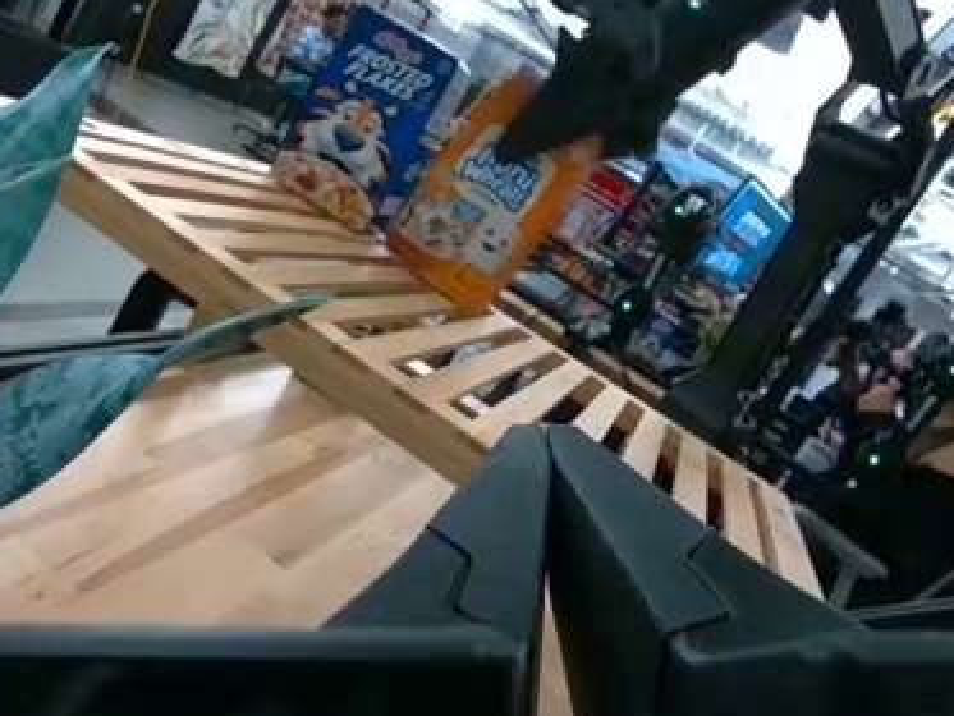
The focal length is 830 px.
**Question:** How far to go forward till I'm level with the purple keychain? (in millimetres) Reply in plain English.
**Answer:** I don't see the purple keychain anywhere in the frame.

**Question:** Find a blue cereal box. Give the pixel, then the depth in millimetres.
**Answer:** (x=349, y=111), 503mm

